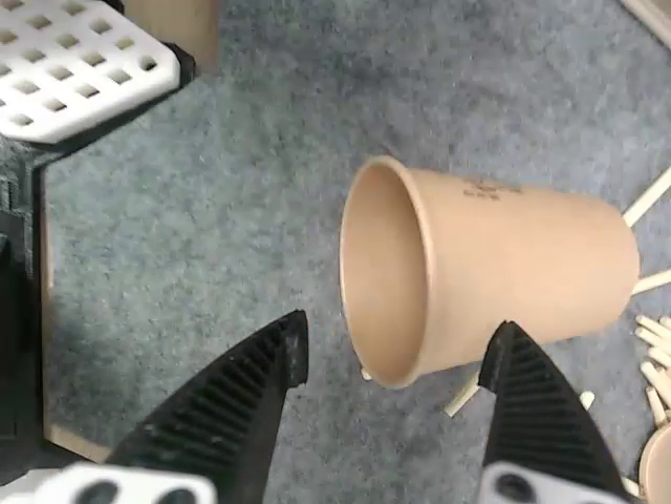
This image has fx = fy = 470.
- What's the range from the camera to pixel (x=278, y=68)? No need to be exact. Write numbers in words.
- nineteen centimetres
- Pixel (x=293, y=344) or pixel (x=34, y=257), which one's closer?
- pixel (x=293, y=344)
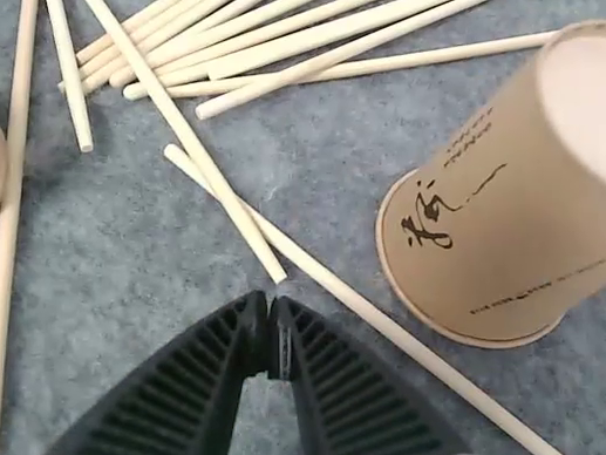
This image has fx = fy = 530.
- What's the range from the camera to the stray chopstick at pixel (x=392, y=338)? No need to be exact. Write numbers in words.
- seventeen centimetres
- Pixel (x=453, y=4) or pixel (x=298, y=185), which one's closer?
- pixel (x=298, y=185)
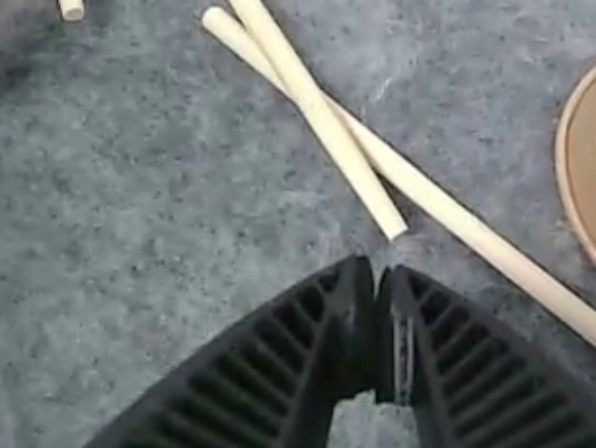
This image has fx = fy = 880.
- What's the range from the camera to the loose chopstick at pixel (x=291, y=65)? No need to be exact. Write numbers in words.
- eighteen centimetres
